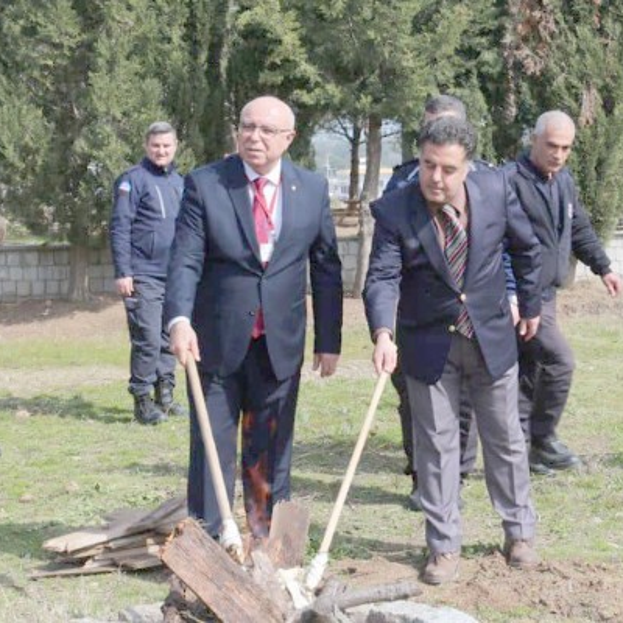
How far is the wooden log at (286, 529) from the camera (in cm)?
528.1
